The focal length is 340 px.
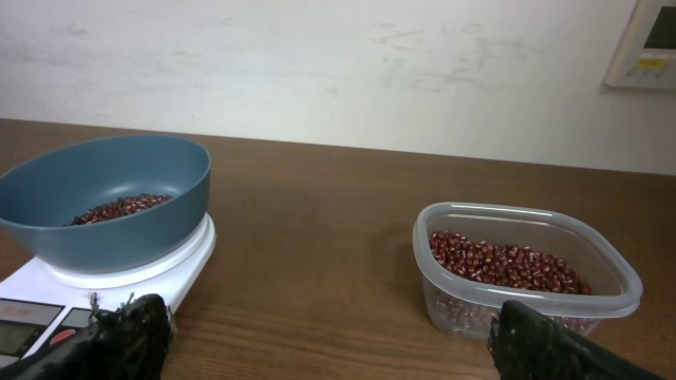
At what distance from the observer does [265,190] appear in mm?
482

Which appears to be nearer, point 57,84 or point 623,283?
point 623,283

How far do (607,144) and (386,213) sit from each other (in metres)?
0.421

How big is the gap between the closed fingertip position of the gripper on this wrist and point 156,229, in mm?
222

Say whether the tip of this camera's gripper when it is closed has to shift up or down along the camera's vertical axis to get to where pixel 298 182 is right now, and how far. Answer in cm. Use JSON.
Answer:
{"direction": "up", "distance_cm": 4.5}

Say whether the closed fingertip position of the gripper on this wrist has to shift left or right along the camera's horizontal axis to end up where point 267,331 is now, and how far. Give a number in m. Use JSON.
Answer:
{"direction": "left", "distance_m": 0.056}

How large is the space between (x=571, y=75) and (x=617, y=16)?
0.288 feet

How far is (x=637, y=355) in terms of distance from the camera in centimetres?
27.8

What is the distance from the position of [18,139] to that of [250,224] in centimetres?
50.9

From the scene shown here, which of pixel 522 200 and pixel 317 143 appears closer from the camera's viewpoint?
pixel 522 200

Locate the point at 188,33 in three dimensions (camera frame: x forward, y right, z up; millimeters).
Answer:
(565, -243, 259)

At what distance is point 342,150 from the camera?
0.614 metres

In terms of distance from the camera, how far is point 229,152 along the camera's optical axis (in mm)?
586

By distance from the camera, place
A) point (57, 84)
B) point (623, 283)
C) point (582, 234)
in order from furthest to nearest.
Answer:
point (57, 84), point (582, 234), point (623, 283)

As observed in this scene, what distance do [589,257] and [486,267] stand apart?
0.086 metres

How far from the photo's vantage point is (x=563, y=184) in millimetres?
536

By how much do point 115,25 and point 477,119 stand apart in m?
0.632

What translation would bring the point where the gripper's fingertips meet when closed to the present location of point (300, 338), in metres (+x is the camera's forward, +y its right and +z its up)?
(0.186, -0.028, -0.088)

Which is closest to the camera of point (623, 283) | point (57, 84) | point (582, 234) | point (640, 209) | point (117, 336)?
point (117, 336)

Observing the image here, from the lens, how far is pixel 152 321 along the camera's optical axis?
0.087m

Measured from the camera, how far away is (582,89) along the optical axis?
530 mm

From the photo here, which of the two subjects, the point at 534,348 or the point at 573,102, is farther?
the point at 573,102

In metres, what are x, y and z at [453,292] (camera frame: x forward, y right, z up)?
(0.241, 0.084, -0.073)

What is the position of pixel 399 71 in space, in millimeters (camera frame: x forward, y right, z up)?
(553, 105, 191)

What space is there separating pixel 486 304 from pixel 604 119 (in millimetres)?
494

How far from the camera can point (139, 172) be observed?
37.5 centimetres

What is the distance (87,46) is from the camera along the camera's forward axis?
0.597m
